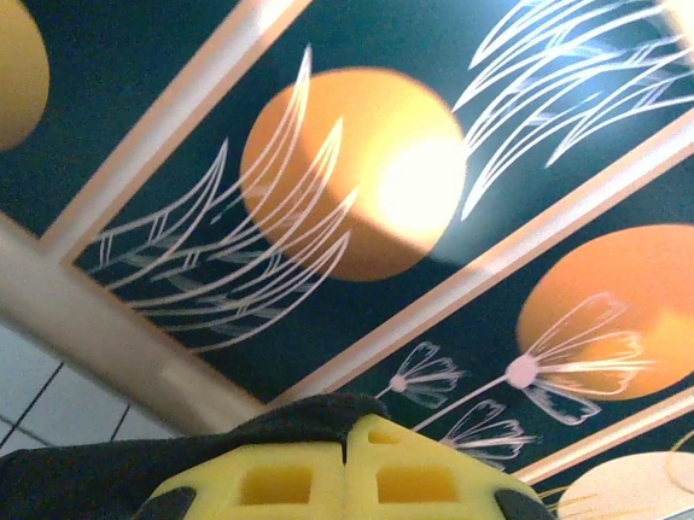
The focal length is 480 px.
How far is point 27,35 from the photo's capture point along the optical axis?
42.3 cm

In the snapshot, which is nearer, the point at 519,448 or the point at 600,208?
the point at 600,208

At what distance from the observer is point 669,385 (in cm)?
63.2

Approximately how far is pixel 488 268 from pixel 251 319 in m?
0.285

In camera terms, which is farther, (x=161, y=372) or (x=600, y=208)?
(x=161, y=372)

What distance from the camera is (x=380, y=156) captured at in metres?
0.479

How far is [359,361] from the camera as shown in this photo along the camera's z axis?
24.14 inches

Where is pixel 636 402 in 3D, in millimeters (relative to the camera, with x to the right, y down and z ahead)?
(391, 193, 648)

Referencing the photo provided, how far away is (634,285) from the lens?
55.3 cm

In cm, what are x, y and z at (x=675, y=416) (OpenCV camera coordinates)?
(45.2, 21.6, 66.1)

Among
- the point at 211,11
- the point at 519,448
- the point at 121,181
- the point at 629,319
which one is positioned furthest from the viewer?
the point at 519,448

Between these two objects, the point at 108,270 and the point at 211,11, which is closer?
the point at 211,11

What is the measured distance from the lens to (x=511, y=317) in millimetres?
577

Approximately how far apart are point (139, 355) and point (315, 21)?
1.482 feet

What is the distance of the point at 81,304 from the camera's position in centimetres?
56.8

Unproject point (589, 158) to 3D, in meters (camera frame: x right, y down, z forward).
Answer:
(0.241, -0.101, 0.479)

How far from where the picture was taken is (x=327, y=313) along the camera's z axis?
1.889 feet

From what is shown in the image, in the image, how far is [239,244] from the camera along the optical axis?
52.9 cm

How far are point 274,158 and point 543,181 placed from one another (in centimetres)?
27.5

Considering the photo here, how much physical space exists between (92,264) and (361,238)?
31.2cm

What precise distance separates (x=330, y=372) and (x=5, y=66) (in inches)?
18.93

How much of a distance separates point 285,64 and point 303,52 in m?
0.020

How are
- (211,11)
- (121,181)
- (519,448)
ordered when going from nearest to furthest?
(211,11) < (121,181) < (519,448)
